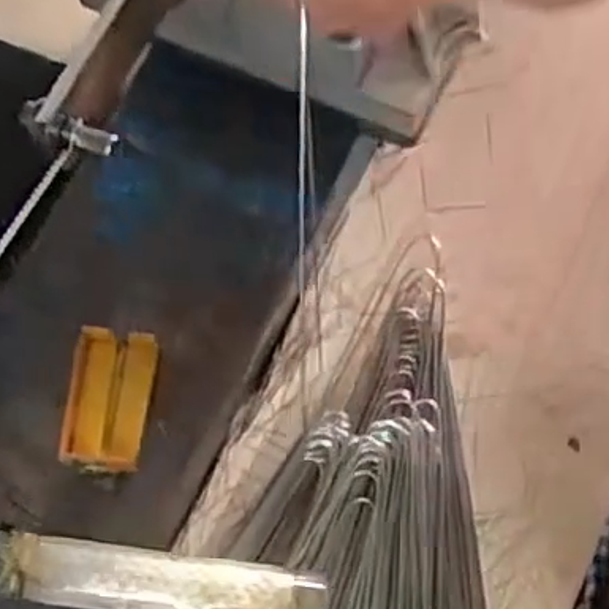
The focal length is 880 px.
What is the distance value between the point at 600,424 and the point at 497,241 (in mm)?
98

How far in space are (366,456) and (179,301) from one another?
0.102 meters

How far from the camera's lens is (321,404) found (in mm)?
387

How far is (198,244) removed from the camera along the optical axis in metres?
0.376

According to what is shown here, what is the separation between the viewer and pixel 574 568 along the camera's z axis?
0.353 metres

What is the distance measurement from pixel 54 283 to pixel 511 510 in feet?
0.694

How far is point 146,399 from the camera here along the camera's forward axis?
1.103 ft

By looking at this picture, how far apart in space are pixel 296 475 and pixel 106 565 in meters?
0.138

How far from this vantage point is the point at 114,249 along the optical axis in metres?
0.370

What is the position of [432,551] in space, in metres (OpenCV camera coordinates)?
(0.052, 0.100, 0.346)

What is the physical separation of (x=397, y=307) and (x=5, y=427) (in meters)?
0.174

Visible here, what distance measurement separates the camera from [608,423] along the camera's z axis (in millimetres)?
377

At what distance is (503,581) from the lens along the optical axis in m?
0.353

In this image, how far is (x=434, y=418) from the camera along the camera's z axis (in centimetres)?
37.4

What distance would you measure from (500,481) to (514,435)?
0.070 ft

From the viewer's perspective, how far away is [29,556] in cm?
22.2

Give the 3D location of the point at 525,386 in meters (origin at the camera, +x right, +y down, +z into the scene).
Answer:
(0.098, 0.037, 0.386)

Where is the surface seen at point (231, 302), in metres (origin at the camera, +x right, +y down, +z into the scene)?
(-0.030, 0.001, 0.377)
